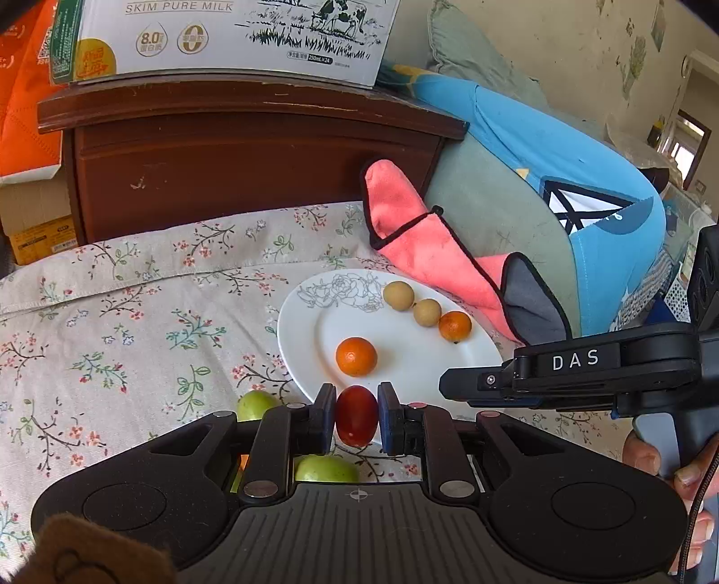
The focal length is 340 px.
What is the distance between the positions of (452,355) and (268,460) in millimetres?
250

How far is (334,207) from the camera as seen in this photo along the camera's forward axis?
371 millimetres

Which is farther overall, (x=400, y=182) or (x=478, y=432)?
(x=400, y=182)

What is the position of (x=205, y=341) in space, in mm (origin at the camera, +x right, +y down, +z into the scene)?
(-118, 23, 236)

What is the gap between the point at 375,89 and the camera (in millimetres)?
385

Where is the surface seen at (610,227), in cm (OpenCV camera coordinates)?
(26.4, -8.8, 27.4)

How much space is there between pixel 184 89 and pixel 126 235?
0.498 feet

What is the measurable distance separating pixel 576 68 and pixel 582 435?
1.42 meters

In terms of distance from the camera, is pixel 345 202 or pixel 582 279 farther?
pixel 345 202

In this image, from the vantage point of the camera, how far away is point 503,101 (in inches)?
13.72

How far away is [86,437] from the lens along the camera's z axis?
14.9 cm

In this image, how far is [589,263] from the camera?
302mm

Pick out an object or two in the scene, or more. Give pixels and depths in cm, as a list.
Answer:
- red cherry tomato (356, 421): 13.3 cm
- flowered cloth (135, 315): 23.3 cm
- pink-and-grey mitt (432, 252): 39.7 cm
- smaller mandarin (455, 327): 29.5 cm
- white plate (310, 324): 26.9 cm

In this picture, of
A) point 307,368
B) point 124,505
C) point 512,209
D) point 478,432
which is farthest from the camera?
point 512,209

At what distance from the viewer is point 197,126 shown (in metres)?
0.24

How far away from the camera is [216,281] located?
292 millimetres

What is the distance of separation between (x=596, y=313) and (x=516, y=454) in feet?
1.08

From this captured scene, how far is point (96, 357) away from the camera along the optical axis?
7.56 inches
